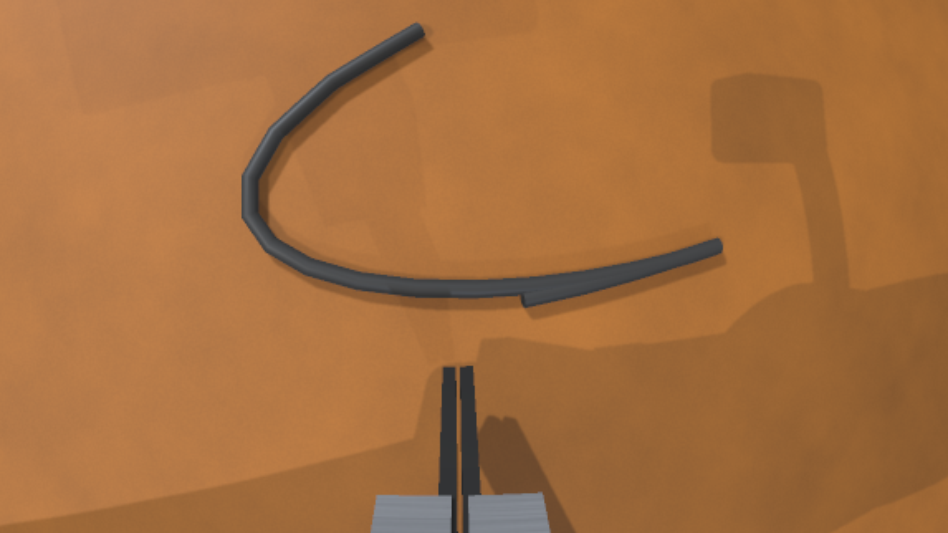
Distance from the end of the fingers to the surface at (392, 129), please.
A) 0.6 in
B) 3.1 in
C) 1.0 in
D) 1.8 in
B
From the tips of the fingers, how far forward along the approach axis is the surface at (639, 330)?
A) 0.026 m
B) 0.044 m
A
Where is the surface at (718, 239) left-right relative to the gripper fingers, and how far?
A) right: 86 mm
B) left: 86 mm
A
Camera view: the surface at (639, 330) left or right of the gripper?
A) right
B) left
A
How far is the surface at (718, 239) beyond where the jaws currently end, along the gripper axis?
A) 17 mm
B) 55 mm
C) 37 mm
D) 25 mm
C
